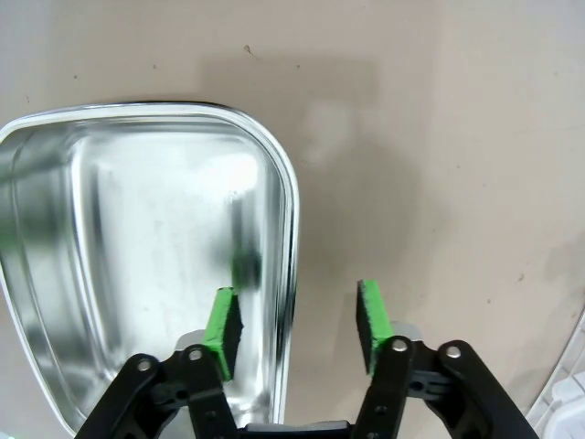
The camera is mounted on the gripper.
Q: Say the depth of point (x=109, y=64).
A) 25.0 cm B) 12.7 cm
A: B) 12.7 cm
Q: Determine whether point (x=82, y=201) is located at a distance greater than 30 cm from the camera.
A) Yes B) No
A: B) No
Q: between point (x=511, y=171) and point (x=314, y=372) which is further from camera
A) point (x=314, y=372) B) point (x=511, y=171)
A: A) point (x=314, y=372)
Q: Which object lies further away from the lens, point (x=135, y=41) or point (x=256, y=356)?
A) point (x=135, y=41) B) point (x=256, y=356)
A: B) point (x=256, y=356)
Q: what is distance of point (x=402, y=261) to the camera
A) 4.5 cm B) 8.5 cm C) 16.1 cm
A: C) 16.1 cm
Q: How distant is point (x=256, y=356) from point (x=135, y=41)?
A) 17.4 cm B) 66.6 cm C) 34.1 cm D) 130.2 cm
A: A) 17.4 cm
